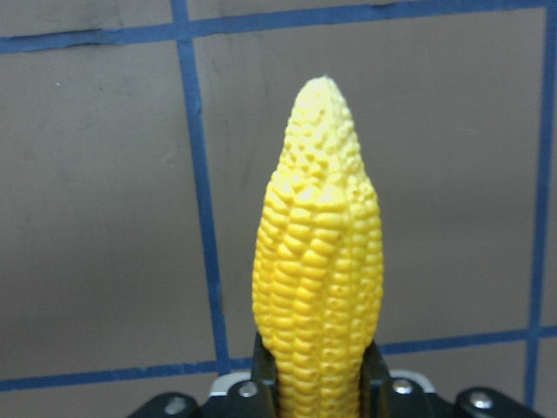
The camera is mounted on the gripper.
How far does the surface at [224, 285] lie from the point of view of this shot (mm)? No need to be exact.
Answer: 277 mm
What is the depth value of the surface at [248, 139] (mm)? No need to be exact.
Answer: 261 mm
the camera and the surface at [111, 374] less than 200 mm apart? Write 1 for yes and 0 for no.
Answer: 0
How far away does the surface at [126, 138] sit from the point where this was shot (mm)? No need to be exact.
Answer: 259 mm
The surface at [398, 220] is less than 200 mm from camera, true? Write 1 for yes and 0 for no.
Answer: 0
In three-dimensional space, how far apart are the surface at [398, 220] and the surface at [248, 139] (mm)? No need to be exact.
Answer: 112 mm
